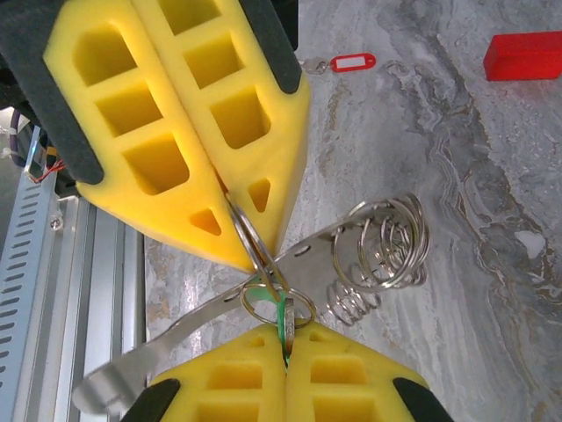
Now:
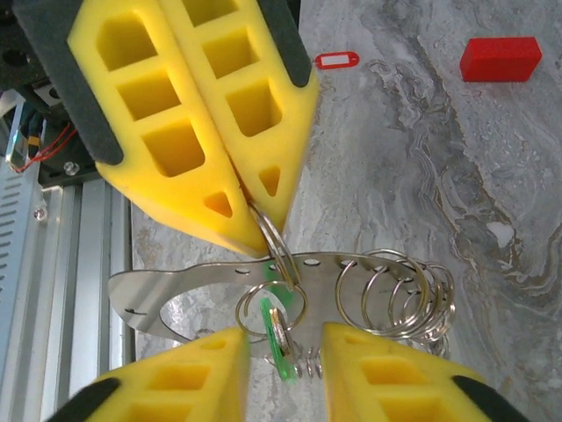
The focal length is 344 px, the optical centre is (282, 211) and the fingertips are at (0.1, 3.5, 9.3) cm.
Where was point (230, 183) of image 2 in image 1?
[216, 199]
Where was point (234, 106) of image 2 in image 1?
[219, 117]
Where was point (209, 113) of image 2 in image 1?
[192, 126]
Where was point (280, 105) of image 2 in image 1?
[269, 113]
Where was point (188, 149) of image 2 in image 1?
[174, 163]
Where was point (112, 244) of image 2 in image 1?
[126, 253]
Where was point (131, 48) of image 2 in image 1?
[113, 60]
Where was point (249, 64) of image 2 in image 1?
[235, 72]
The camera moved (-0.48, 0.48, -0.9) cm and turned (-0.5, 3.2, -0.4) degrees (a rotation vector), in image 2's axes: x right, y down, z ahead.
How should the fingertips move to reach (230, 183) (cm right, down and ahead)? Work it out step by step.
Match in image 1: (216, 199)
Lens distortion: small
Corrected for the turn = (216, 199) rotated by (0.5, -3.2, 0.4) degrees = (196, 195)
Shift in x = 196 - 230 = -34 px
Pixels from centre = 196 - 282 = -86 px
Depth = (focal length * move right - pixels from centre * move ahead) / shift = (344 * (-0.48) - (-86) * (-0.9)) / (-34) = (-165.12 - 77.4) / (-34) = -242.52 / (-34) = 7.1 cm
Right of the camera = (x - centre x) * depth / focal length = (230 - 282) * 7.1 / 344 = -1.1 cm
Down from the camera = (y - centre y) * depth / focal length = (183 - 211) * 7.1 / 344 = -0.6 cm
From the fingertips = (right, down, depth) - fingertips = (-1.1, -0.6, 7.1) - (0.1, 3.5, 9.3) = (-1.2, -4.1, -2.2) cm
Between the fingers? no
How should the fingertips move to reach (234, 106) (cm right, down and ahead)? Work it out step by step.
Match in image 1: (219, 117)
Lens distortion: small
Corrected for the turn = (219, 117) rotated by (0.5, -3.2, 0.4) degrees = (199, 112)
Shift in x = 199 - 234 = -35 px
Pixels from centre = 199 - 282 = -83 px
Depth = (focal length * move right - pixels from centre * move ahead) / shift = (344 * (-0.48) - (-83) * (-0.9)) / (-35) = (-165.12 - 74.7) / (-35) = -239.82 / (-35) = 6.9 cm
Right of the camera = (x - centre x) * depth / focal length = (234 - 282) * 6.9 / 344 = -1.0 cm
Down from the camera = (y - centre y) * depth / focal length = (106 - 211) * 6.9 / 344 = -2.1 cm
From the fingertips = (right, down, depth) - fingertips = (-1.0, -2.1, 6.9) - (0.1, 3.5, 9.3) = (-1.1, -5.6, -2.4) cm
Between the fingers? no
